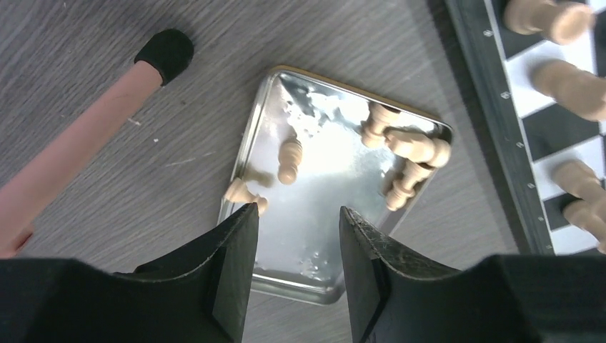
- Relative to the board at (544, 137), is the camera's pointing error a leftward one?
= yes
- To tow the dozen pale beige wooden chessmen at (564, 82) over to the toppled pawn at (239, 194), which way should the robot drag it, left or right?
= left
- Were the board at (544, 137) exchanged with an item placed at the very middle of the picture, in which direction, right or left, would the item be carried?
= right
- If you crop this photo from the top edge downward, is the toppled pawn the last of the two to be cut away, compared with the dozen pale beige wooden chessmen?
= yes
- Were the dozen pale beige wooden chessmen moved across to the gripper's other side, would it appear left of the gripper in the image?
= yes
